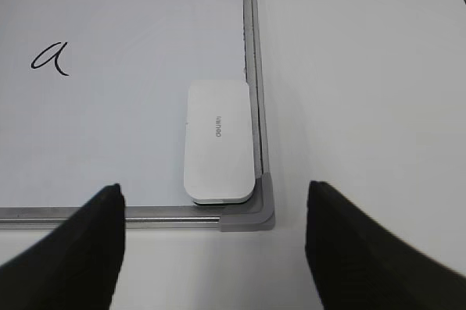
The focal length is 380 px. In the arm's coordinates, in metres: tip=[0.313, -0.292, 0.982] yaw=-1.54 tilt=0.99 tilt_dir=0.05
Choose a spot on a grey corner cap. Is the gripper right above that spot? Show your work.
Grey corner cap: pixel (259, 216)
Spot straight below the gripper: (220, 305)
Error right in the image ≈ 0.035 m
Error up in the image ≈ 0.065 m
Image right, in the arm's axes = (cos(yaw), sin(yaw)) = (cos(-1.54), sin(-1.54)) = (0.031, -1.000)
Image up, in the arm's axes = (-sin(yaw), cos(yaw)) = (1.000, 0.031)
Move = error right × image right + error up × image up = 0.035 × (0.031, -1.000) + 0.065 × (1.000, 0.031) = (0.066, -0.033) m
Target = tip + move = (0.313, -0.292) + (0.066, -0.033) = (0.379, -0.325) m
Length of the move = √(0.066² + (-0.033)²) = 0.074 m
Lined up (within 0.02 m)? 0.074 ≥ 0.02, so no
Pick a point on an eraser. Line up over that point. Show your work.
Eraser: pixel (217, 137)
Spot straight below the gripper: (220, 305)
Error right in the image ≈ 0.001 m
Error up in the image ≈ 0.133 m
Image right, in the arm's axes = (cos(yaw), sin(yaw)) = (cos(-1.54), sin(-1.54)) = (0.031, -1.000)
Image up, in the arm's axes = (-sin(yaw), cos(yaw)) = (1.000, 0.031)
Move = error right × image right + error up × image up = 0.001 × (0.031, -1.000) + 0.133 × (1.000, 0.031) = (0.133, 0.003) m
Target = tip + move = (0.313, -0.292) + (0.133, 0.003) = (0.446, -0.289) m
Length of the move = √(0.133² + 0.003²) = 0.133 m
Lined up before moving (within 0.02 m)? 0.133 ≥ 0.02, so no
